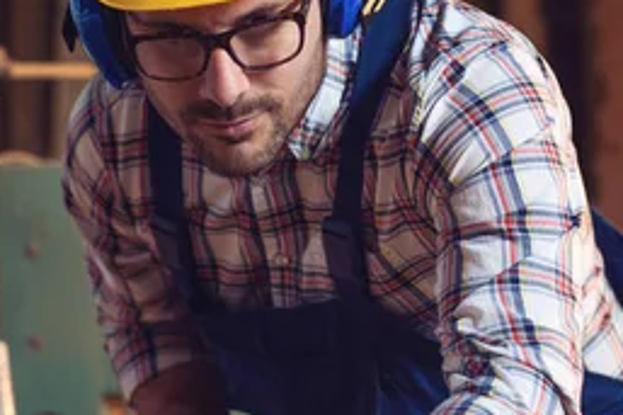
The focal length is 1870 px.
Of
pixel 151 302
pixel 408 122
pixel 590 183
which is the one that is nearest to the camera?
pixel 408 122

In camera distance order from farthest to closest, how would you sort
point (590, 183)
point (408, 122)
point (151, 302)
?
1. point (590, 183)
2. point (151, 302)
3. point (408, 122)

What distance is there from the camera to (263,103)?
2.12m

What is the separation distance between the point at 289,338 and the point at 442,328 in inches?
19.3

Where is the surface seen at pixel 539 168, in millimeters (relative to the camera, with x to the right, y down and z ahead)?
(242, -41, 1995)

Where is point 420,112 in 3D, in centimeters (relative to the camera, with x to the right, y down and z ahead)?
(12, -11, 212)

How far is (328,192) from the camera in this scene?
7.45ft

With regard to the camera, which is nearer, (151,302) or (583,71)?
(151,302)

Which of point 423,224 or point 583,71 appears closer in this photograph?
point 423,224

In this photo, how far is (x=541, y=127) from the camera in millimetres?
2054

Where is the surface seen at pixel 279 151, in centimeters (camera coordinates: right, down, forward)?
(-4, -7, 221)

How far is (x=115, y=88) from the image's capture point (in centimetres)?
237

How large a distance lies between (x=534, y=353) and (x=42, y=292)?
5.31 ft

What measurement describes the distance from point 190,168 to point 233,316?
23 centimetres

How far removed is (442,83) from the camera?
211cm

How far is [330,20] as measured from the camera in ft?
7.11

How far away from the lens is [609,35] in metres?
5.81

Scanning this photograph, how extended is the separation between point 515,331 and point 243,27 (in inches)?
18.6

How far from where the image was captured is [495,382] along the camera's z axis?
1839 mm

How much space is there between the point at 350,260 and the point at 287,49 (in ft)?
1.07

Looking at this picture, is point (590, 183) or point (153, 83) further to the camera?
point (590, 183)

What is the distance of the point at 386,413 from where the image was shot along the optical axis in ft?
8.08

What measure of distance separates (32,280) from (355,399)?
3.39ft
